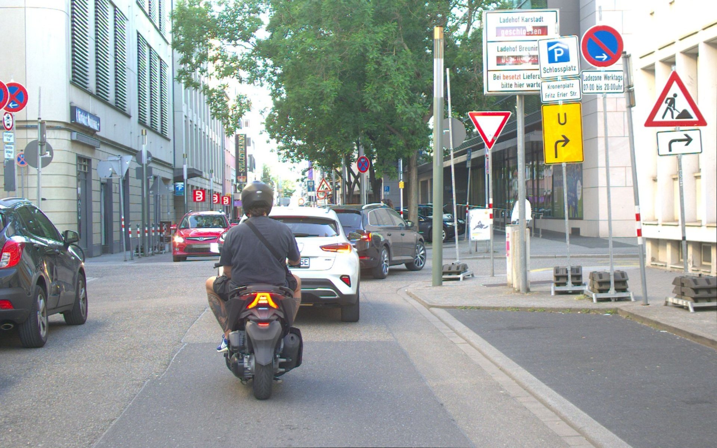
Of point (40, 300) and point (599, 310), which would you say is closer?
point (40, 300)

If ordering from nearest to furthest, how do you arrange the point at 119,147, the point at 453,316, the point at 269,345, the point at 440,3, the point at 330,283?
the point at 269,345 < the point at 330,283 < the point at 453,316 < the point at 440,3 < the point at 119,147

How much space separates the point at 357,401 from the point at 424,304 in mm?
9774

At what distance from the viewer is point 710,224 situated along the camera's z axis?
21372 millimetres

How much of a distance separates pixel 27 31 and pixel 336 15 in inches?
375

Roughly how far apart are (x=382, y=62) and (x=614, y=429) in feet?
94.9

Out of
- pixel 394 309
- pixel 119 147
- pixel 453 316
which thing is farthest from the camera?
pixel 119 147

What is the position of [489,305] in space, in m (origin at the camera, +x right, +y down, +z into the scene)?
(1.90, 1.21, 18.16)

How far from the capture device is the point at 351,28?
126 ft

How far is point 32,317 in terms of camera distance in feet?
44.3

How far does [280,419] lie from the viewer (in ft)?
30.2

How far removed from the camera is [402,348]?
13.7 metres

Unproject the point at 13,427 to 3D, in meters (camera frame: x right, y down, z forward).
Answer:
(-2.40, 1.45, 8.96)

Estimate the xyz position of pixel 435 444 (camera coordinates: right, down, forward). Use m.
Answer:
(0.51, 1.44, 8.25)

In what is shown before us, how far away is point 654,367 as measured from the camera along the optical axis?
11.6 m

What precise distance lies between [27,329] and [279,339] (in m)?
5.25

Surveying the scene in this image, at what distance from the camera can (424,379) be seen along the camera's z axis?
11354 mm

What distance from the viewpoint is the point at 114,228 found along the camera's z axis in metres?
49.2

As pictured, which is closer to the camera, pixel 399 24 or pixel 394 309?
pixel 394 309

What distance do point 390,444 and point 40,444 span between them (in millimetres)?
2250

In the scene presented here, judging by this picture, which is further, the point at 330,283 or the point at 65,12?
the point at 65,12

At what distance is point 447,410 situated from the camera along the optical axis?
9.60m

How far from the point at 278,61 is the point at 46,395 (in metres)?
32.5
